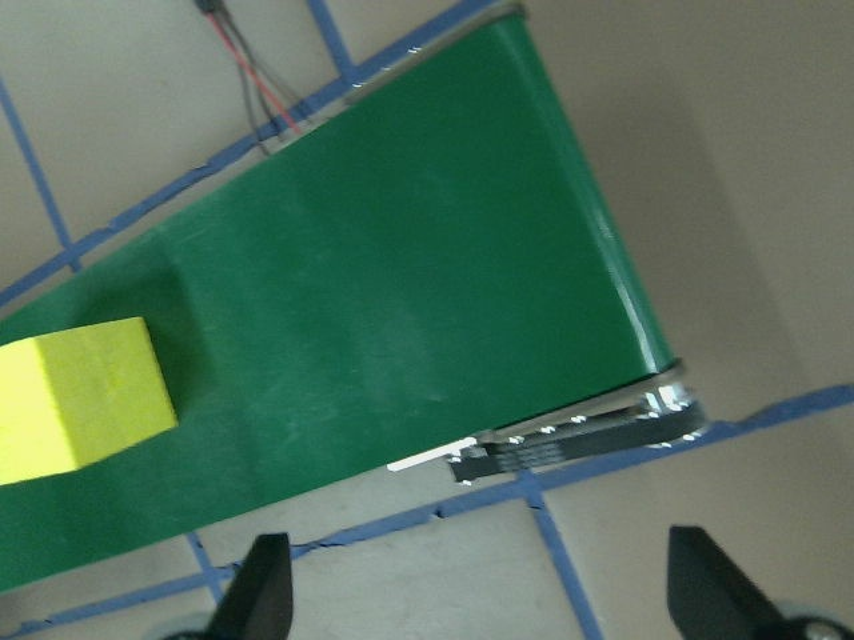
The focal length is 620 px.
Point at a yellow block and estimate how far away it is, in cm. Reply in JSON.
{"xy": [84, 394], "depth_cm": 28.8}
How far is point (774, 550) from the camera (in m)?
0.304
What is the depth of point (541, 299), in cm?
25.2
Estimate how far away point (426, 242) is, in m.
0.265
